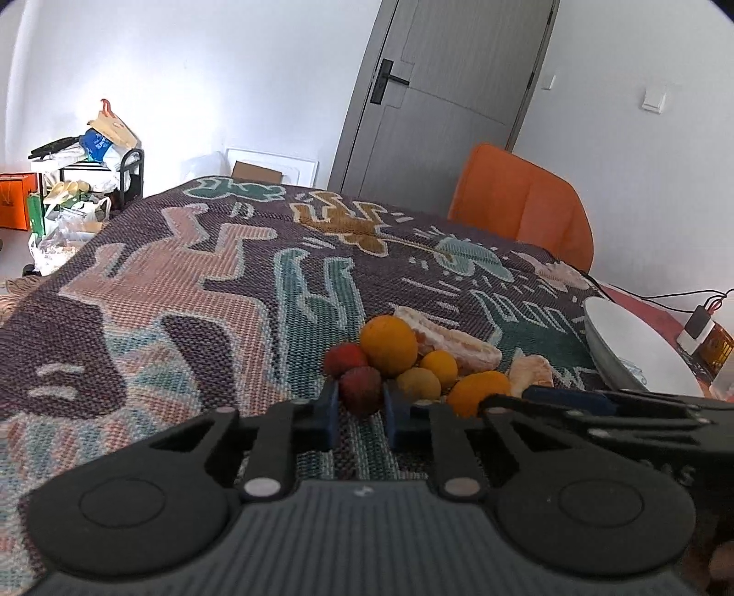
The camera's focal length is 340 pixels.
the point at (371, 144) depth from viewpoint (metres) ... 1.508
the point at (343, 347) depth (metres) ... 0.187
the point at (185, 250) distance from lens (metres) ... 0.253
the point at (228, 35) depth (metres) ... 1.097
